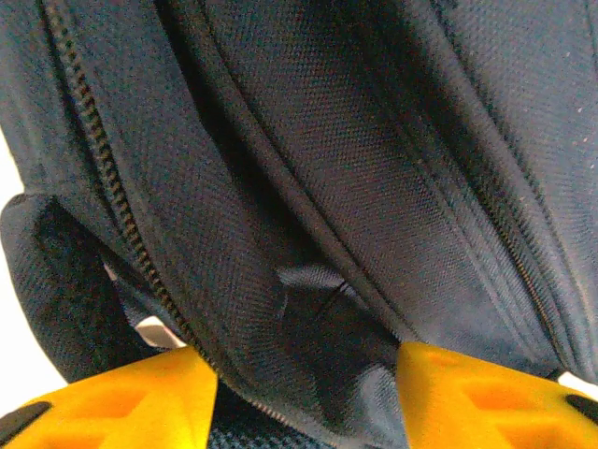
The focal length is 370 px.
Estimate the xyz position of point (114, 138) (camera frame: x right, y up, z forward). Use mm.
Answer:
(-31, 14, 60)

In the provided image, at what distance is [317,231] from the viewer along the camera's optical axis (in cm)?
8.5

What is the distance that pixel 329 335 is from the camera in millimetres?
94

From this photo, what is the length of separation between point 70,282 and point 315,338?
2.22 inches

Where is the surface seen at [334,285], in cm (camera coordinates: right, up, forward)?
(0.9, -1.6, 9.5)

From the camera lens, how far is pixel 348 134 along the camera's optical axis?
0.260 feet

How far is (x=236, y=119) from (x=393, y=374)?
76mm

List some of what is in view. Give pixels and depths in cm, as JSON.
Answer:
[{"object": "zipper", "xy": [103, 178], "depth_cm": 6.2}]

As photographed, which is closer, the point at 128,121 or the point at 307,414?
the point at 128,121

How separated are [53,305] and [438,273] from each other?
3.55 inches

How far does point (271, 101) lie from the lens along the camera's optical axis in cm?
7.2

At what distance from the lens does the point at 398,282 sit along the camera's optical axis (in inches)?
3.72

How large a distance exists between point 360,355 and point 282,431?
0.026 m

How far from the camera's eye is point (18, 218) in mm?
72

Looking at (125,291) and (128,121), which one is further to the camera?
(125,291)

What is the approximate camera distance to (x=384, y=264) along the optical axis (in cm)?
9.1

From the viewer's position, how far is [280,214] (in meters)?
0.085
